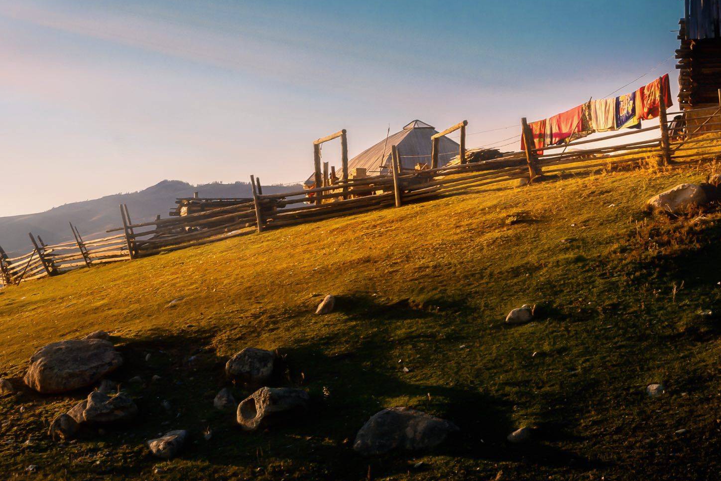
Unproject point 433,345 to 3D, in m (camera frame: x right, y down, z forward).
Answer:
(1.15, 1.64, 11.05)

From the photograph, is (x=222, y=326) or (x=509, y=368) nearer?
(x=509, y=368)

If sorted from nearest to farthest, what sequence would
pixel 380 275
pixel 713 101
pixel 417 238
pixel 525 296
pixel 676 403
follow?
pixel 676 403 → pixel 525 296 → pixel 380 275 → pixel 417 238 → pixel 713 101

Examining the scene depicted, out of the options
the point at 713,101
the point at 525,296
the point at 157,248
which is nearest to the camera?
the point at 525,296

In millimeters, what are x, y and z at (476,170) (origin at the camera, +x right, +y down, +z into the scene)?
(4025, -2462, 23704)

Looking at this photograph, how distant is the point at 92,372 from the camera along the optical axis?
1136 centimetres

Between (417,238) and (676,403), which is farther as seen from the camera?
(417,238)

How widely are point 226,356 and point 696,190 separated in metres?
10.0

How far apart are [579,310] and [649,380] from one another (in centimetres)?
222

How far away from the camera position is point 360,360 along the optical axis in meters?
10.9

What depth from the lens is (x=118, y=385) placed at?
11043 millimetres

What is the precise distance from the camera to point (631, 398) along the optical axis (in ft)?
28.9

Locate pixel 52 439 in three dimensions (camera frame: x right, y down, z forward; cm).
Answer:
(-446, 285, 1007)

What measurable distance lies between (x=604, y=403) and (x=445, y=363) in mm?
2417

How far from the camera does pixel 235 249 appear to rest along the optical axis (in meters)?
22.8

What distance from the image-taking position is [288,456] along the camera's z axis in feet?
28.9

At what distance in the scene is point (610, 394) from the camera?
8962 mm

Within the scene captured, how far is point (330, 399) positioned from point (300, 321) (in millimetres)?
2896

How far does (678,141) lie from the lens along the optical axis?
20.6m

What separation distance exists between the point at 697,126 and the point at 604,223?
12798mm

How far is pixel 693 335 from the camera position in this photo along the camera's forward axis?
32.6 ft

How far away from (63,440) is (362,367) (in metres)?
4.44

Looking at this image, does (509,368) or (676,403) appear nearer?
(676,403)
